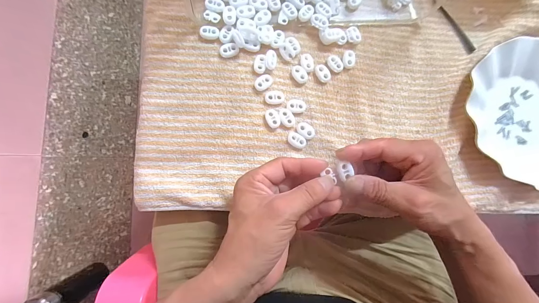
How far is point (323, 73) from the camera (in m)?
0.304
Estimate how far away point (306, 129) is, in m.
0.297
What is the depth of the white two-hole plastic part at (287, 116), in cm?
29.6
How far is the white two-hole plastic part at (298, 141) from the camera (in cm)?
29.6
